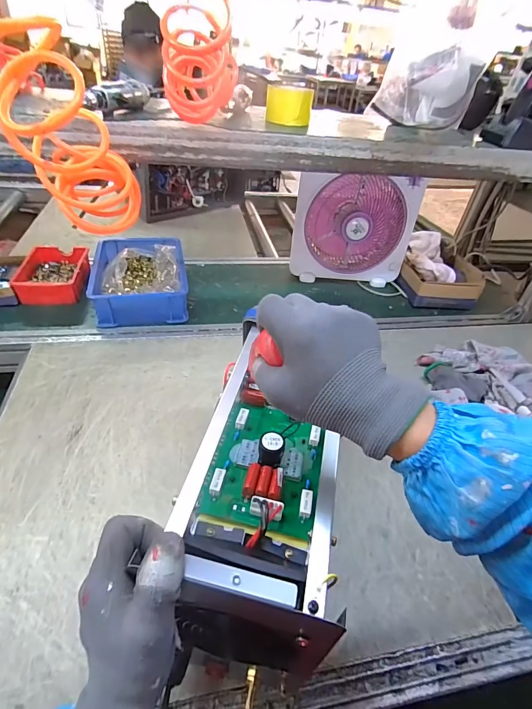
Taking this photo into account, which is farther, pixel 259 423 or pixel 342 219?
pixel 342 219

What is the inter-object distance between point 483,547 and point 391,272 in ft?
3.201

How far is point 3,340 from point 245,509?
2.415 ft

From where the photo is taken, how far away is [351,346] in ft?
0.853

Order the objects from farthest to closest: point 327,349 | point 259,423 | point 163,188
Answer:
1. point 163,188
2. point 259,423
3. point 327,349

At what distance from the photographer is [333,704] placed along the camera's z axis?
1.307 ft

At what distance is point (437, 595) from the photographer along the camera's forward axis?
1.572 ft

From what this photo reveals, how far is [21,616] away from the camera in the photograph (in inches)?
16.59

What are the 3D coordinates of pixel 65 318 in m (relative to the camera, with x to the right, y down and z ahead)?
(-0.495, -0.090, 0.916)

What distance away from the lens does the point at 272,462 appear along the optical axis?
356mm

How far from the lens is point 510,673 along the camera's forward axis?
43.5 cm

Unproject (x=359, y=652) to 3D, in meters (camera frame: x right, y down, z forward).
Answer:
(0.107, 0.342, 0.424)

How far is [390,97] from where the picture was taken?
0.615 meters

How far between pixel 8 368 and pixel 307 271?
783 mm

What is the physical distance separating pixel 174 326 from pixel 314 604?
0.732 meters

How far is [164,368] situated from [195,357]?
6.9 cm

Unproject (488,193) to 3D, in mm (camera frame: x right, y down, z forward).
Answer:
(698, -506, 1160)

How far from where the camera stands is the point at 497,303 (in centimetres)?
112.1

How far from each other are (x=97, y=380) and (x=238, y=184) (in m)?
1.152

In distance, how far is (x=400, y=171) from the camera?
0.736 m

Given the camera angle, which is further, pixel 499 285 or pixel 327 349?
pixel 499 285

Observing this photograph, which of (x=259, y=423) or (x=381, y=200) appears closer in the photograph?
(x=259, y=423)

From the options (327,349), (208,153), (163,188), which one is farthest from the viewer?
(163,188)
